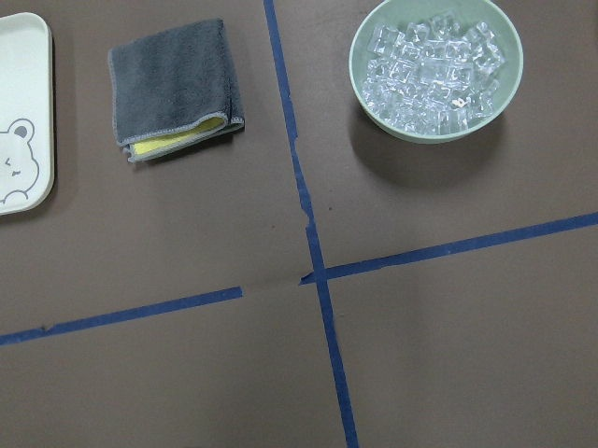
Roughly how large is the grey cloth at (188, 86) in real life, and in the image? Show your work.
True size ≈ 12.5 cm
Edge pixels: (113, 105), (236, 75)
Apparent size = √((236 − 113)² + (105 − 75)²) = 127 px
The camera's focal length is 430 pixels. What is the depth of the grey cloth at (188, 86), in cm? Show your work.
Distance = focal length × true size ÷ apparent size = 430 × 12.5 ÷ 127 = 42.3 cm
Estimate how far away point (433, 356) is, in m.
0.36
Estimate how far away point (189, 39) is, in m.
0.43
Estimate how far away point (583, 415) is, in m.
0.33
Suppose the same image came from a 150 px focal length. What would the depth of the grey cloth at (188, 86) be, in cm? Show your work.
Distance = focal length × true size ÷ apparent size = 150 × 12.5 ÷ 127 = 14.8 cm
